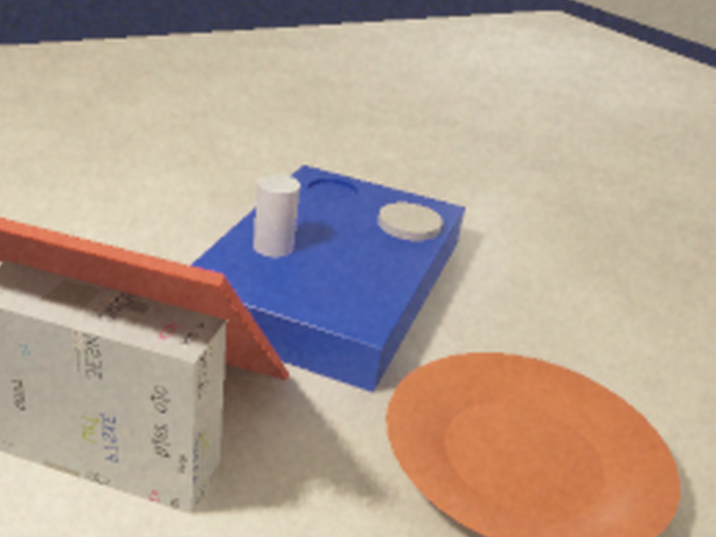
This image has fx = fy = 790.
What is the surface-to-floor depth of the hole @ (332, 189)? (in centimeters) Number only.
0.4
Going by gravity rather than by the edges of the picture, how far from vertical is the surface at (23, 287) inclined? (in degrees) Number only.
90
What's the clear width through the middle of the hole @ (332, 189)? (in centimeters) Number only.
3.6
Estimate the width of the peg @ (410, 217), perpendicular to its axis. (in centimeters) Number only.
4.1
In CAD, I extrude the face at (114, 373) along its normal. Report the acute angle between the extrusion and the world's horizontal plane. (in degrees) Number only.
0
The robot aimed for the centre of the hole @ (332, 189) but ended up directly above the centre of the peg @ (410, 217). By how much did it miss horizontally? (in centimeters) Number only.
6.7
